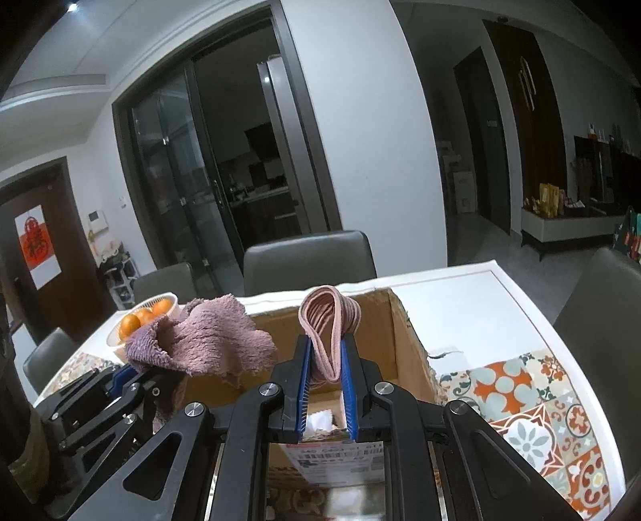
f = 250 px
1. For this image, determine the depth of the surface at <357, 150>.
Approximately 113.9 cm
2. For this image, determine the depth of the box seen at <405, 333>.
Approximately 19.9 cm
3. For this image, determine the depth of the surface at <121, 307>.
Approximately 173.3 cm
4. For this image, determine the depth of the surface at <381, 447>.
Approximately 12.7 cm
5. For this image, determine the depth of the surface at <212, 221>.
Approximately 158.7 cm
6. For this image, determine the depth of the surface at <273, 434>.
Approximately 6.5 cm
